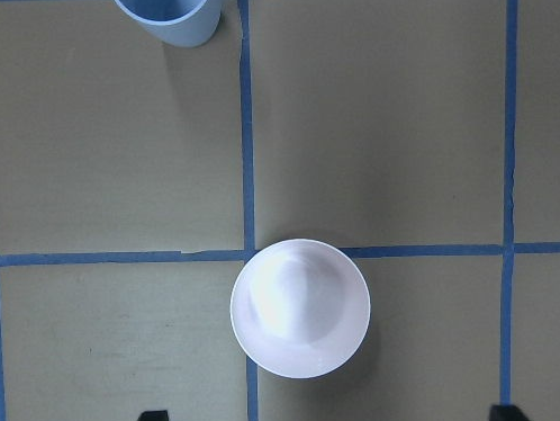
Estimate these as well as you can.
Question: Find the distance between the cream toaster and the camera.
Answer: cream toaster not found

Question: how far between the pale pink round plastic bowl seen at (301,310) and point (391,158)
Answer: 16.2 cm

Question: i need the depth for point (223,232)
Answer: 48.6 cm

